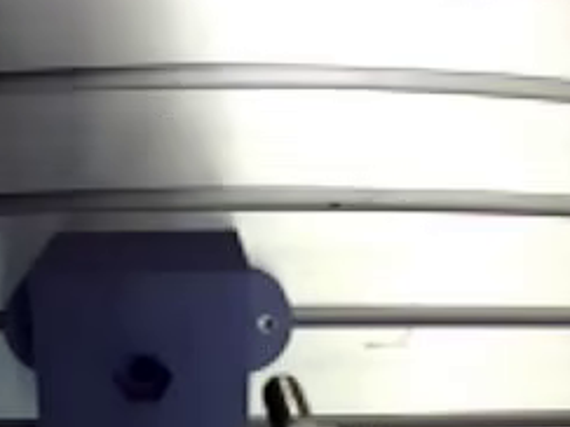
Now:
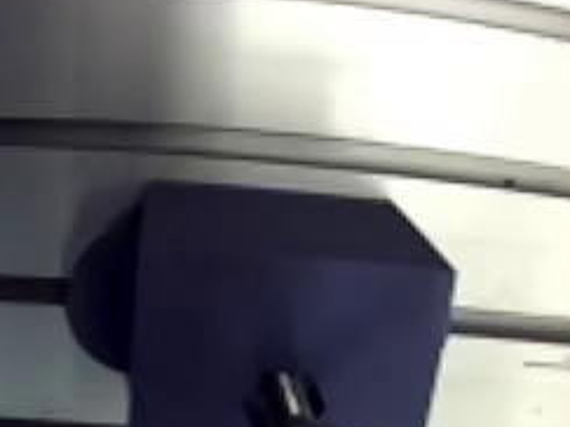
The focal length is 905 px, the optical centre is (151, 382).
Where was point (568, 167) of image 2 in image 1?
[381, 187]
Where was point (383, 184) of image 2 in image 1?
[232, 217]
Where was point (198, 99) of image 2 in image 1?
[88, 171]
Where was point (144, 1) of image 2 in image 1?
[40, 102]
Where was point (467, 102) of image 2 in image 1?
[290, 147]
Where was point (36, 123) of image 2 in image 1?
out of view
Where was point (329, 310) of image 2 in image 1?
[168, 311]
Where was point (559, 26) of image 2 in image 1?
[360, 79]
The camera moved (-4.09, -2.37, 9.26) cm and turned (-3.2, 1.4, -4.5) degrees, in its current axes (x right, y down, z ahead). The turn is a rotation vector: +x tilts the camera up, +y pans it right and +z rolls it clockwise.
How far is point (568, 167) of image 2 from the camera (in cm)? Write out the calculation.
Match in image 1: (381, 187)
Lens distortion: too large to triangulate
Depth ≈ 25.8 cm
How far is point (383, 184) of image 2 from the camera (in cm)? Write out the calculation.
Match in image 1: (232, 217)
Lens distortion: too large to triangulate
Depth ≈ 26.2 cm
